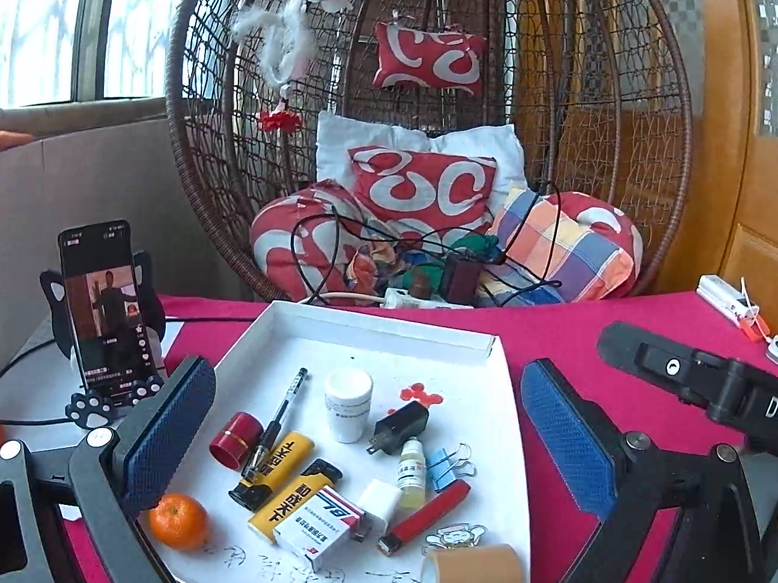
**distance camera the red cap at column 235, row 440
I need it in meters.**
0.236 m

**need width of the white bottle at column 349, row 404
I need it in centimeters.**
3.3 cm

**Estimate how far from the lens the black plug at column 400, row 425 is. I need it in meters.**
0.263 m

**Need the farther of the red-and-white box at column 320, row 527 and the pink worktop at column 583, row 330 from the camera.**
the pink worktop

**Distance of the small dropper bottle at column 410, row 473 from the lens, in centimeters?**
23.1 cm

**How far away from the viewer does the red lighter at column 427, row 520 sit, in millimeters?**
200 mm

